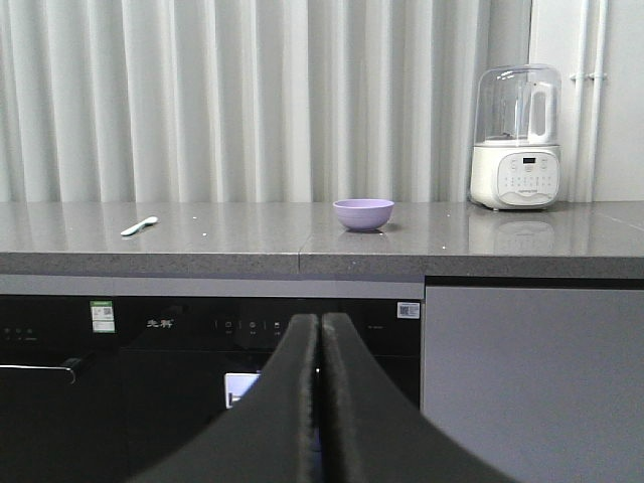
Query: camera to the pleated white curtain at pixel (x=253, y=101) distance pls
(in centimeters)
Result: 149
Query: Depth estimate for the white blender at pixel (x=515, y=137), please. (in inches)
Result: 51
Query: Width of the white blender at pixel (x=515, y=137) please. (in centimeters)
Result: 22
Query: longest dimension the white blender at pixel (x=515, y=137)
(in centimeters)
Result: 36
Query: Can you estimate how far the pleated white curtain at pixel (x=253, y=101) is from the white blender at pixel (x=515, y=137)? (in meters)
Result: 0.75
